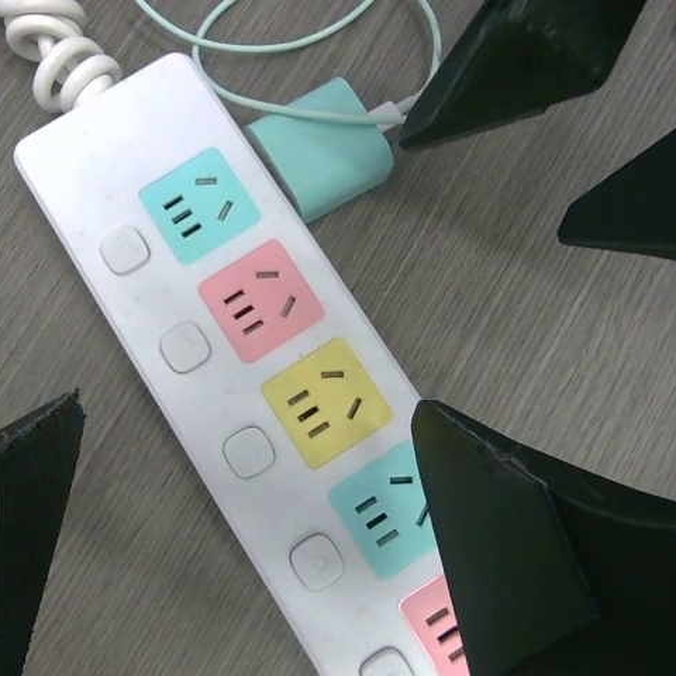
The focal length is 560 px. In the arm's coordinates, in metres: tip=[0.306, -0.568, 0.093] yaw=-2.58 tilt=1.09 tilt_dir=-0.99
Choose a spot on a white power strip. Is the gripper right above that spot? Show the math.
White power strip: at (278, 386)
Where the gripper would land: (258, 419)
Error right in the image ≈ 0.007 m
Error up in the image ≈ 0.011 m
Image right, in the arm's axes = (cos(yaw), sin(yaw)) = (cos(-2.58), sin(-2.58)) = (-0.846, -0.533)
Image up, in the arm's axes = (-sin(yaw), cos(yaw)) = (0.533, -0.846)
Move = error right × image right + error up × image up = 0.007 × (-0.846, -0.533) + 0.011 × (0.533, -0.846) = (0.000, -0.013) m
Goal = tip + move = (0.306, -0.568) + (0.000, -0.013) = (0.306, -0.581) m
Length of the move = √(0.000² + (-0.013)²) = 0.013 m
Lined up (within 0.02 m)? 0.013 < 0.02, so yes
